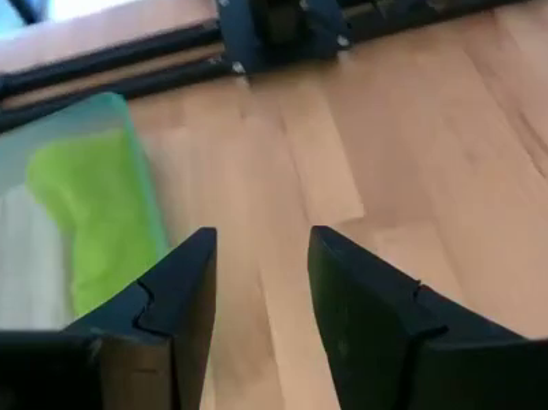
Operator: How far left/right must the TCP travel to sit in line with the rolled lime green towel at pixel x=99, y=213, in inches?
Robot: Left by 4.2in.
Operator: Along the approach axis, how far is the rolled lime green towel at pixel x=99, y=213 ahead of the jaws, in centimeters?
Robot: Around 20.5cm.
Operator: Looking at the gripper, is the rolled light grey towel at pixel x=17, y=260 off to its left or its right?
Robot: Left.
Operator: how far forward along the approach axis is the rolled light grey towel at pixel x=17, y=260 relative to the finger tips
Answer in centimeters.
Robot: Around 21.8cm.
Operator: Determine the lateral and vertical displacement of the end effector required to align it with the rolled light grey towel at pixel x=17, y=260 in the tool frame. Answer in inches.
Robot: Left by 7.2in / down by 5.5in.
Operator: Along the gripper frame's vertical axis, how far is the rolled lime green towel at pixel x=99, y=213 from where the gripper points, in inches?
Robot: Down by 3.5in.
